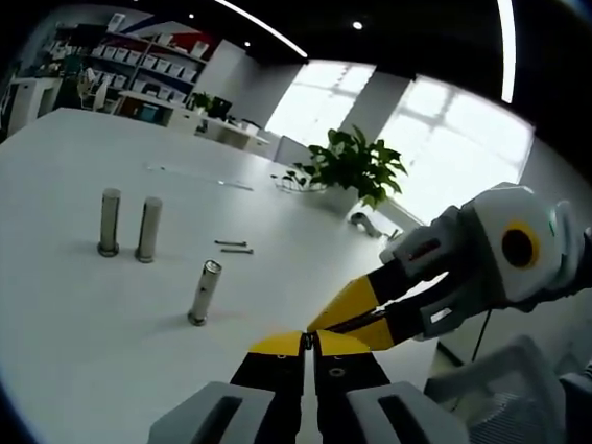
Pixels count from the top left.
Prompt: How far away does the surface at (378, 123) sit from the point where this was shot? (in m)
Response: about 2.51 metres

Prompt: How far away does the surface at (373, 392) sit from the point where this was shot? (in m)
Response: about 0.05 metres

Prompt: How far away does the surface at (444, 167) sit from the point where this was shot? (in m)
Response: about 2.05 metres

